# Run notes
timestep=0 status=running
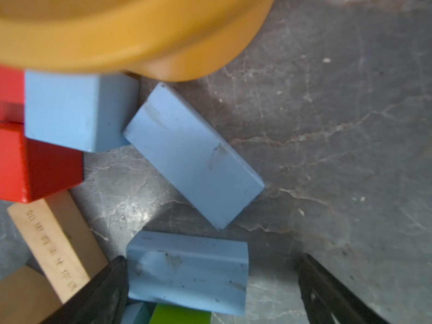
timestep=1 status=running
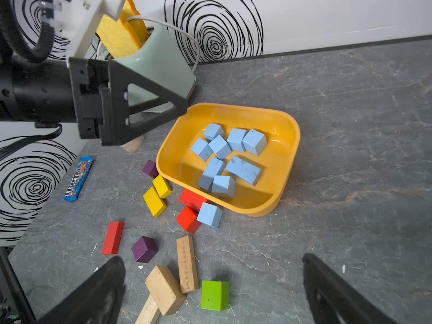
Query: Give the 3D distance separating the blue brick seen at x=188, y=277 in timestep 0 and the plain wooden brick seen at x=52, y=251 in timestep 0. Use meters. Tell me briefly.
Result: Roughly 0.07 m in a straight line.
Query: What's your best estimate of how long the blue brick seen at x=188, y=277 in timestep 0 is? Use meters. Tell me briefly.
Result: Around 0.06 m long.
